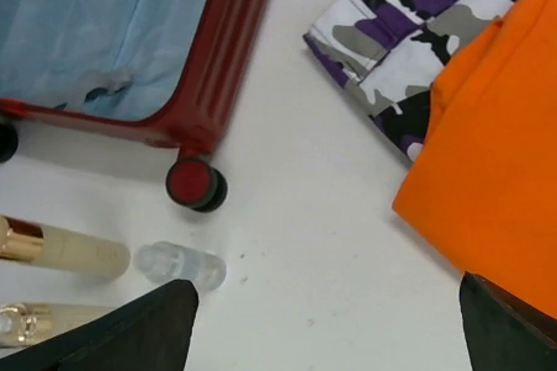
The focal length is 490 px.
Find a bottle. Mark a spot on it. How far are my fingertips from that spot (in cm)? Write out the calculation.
Where the fingertips would meet: pixel (326, 287), depth ≈ 14.9 cm
Bottle: pixel (3, 238), depth ≈ 42.3 cm
Ahead = object depth − fingertip depth = 42.3 − 14.9 = 27.4 cm
Right of the fingertips ≈ -29.4 cm
Down from the fingertips ≈ -0.7 cm
Total distance = √(ahead² + right² + down²) = √(27.4² + (-29.4)² + (-0.7)²) = 40.2 cm
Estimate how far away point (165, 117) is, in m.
0.462
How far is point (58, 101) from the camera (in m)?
0.618
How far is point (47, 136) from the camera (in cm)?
64.9
